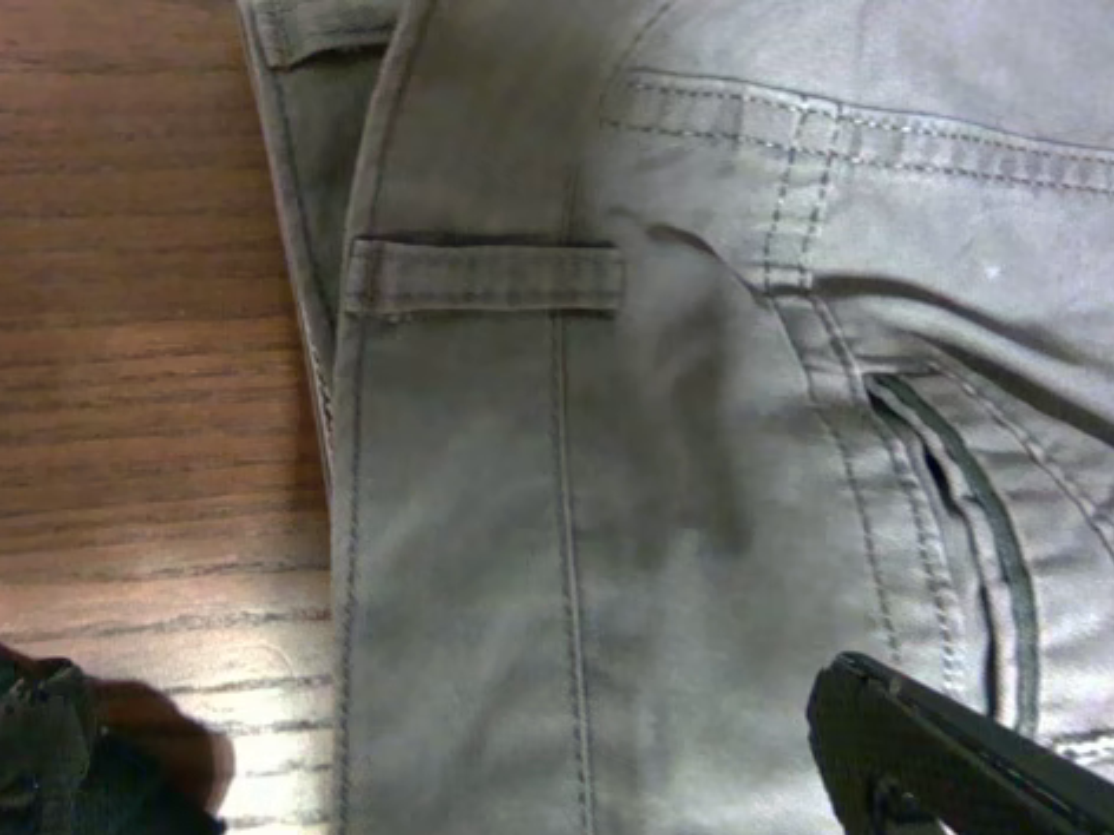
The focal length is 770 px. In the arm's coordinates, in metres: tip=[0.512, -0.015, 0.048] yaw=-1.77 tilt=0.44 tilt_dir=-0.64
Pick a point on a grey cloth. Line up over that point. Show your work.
Grey cloth: at (749, 255)
Going straight down, the gripper lands at: (422, 642)
Offset right in the image ≈ 0.059 m
Offset up in the image ≈ 0.062 m
Image right, in the arm's axes = (cos(yaw), sin(yaw)) = (cos(-1.77), sin(-1.77)) = (-0.198, -0.980)
Image up, in the arm's axes = (-sin(yaw), cos(yaw)) = (0.980, -0.198)
Move = offset right · image right + offset up · image up = 0.059 · (-0.198, -0.980) + 0.062 · (0.980, -0.198) = (0.049, -0.070) m
Goal = tip + move = (0.512, -0.015) + (0.049, -0.070) = (0.561, -0.085) m
Distance to move = √(0.049² + (-0.070)²) = 0.085 m
Lined up already (within 0.02 m)? 0.085 ≥ 0.02, so no
